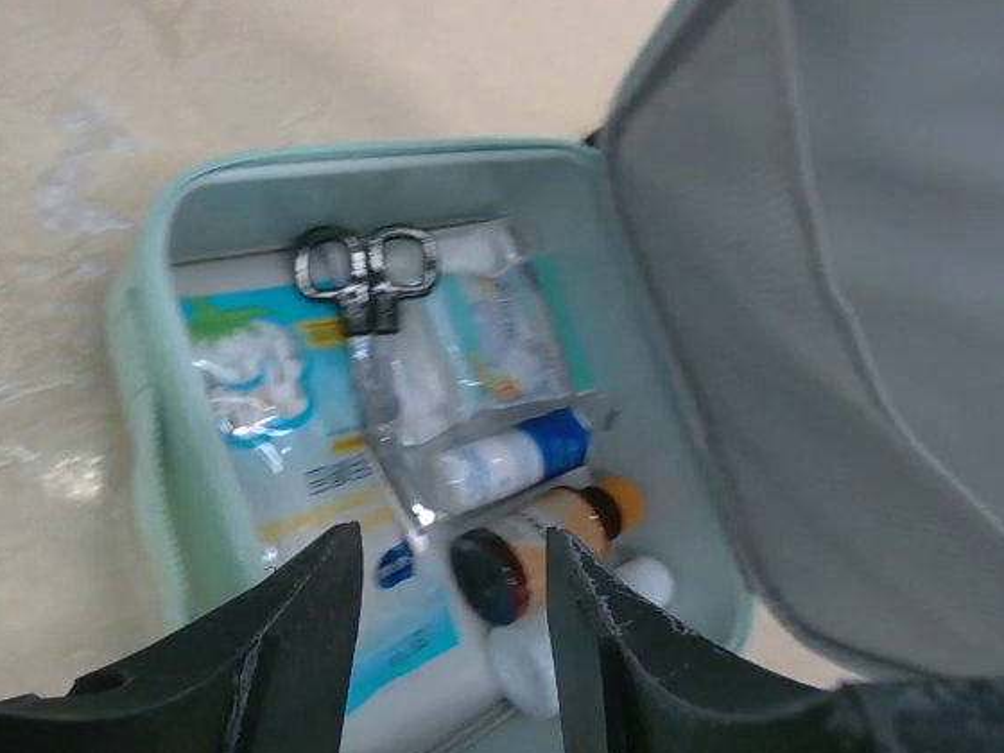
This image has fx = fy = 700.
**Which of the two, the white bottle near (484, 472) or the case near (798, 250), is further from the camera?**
The white bottle

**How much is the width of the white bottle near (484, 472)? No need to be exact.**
About 3 centimeters

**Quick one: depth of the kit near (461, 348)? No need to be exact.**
About 32 centimeters

